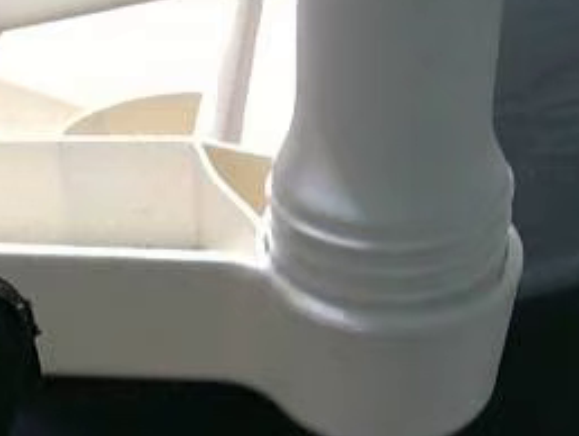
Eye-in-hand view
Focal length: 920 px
Which of the two, pixel (384, 288) or pixel (84, 176), is further from the camera?
pixel (84, 176)
Give the depth of pixel (557, 70) relative to the camera. In cm, please.
approx. 35.3 cm
Measure pixel (84, 176) to pixel (411, 160), straight line. In cm, please.
approx. 7.8 cm
depth from camera for pixel (99, 180)
In cm, please.
approx. 20.6 cm
I need to know: is pixel (313, 153) over 30 cm from the camera? Answer yes or no.
no
Estimate how far pixel (557, 70) lies from pixel (313, 153) in the physical scene. In cm, please.
approx. 21.0 cm
Which is at less depth: pixel (149, 203) or pixel (411, 160)?
pixel (411, 160)
